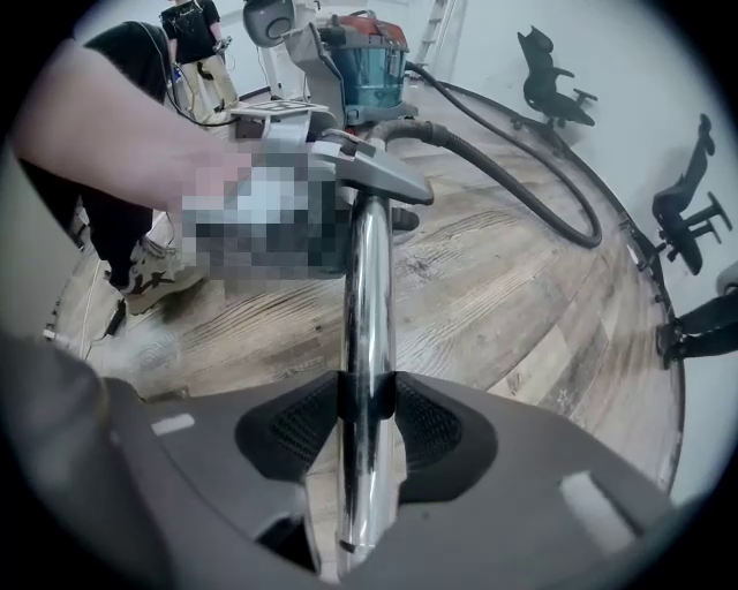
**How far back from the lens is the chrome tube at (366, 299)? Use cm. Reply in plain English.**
In this image, the depth of the chrome tube at (366, 299) is roughly 10.4 centimetres.

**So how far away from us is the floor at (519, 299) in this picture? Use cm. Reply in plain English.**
Measured from the camera, the floor at (519, 299) is 29.0 centimetres away.

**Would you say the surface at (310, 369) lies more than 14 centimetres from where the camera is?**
Yes

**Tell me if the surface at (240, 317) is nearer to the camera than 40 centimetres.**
Yes

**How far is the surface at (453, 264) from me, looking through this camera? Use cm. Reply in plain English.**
The camera sees the surface at (453, 264) at a depth of 31.8 centimetres.

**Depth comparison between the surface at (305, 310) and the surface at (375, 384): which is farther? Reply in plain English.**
Of the surface at (305, 310) and the surface at (375, 384), the one farther from the camera is the surface at (305, 310).

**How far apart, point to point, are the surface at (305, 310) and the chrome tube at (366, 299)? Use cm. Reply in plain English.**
The 3D distance between the surface at (305, 310) and the chrome tube at (366, 299) comes to 20.2 centimetres.

